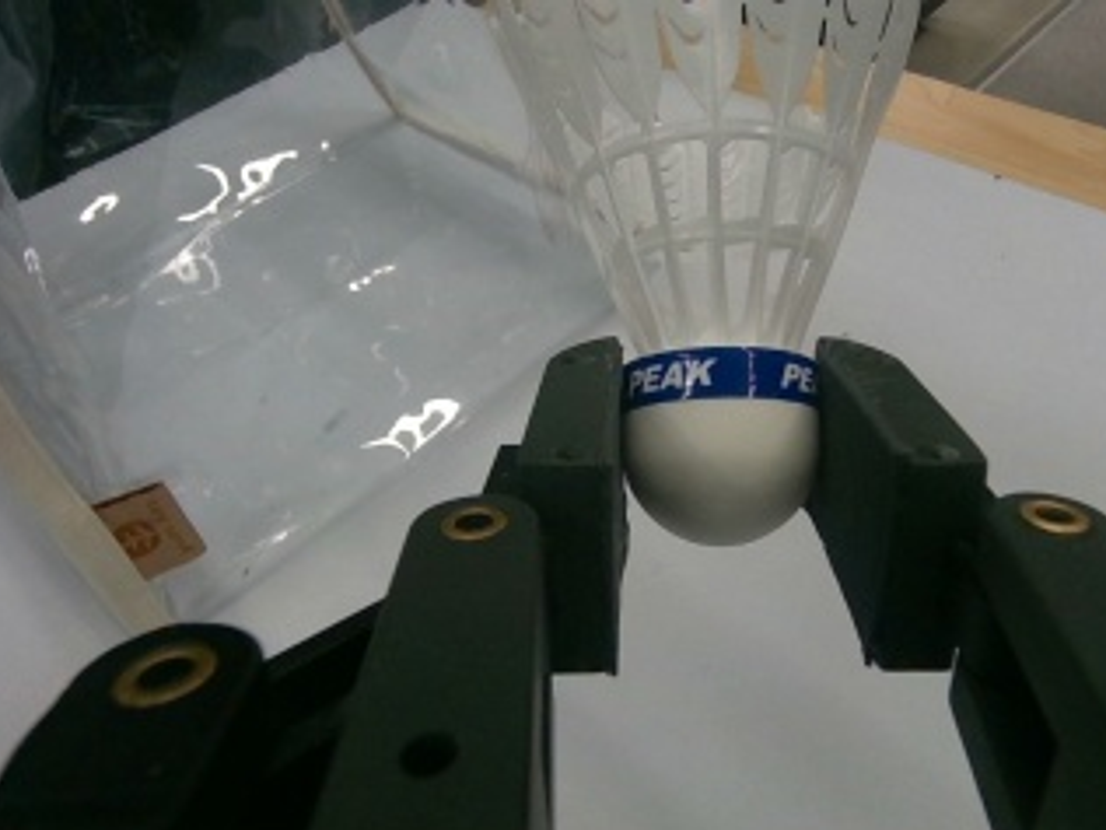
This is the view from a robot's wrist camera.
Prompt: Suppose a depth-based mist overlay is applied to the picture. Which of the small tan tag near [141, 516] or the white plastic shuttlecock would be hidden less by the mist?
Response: the white plastic shuttlecock

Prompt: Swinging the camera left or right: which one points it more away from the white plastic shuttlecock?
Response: left

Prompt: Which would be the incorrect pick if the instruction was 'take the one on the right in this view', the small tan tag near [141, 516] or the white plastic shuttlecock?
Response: the small tan tag

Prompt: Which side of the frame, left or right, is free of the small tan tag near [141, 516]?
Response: right

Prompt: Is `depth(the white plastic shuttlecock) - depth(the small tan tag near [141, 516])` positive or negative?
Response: negative

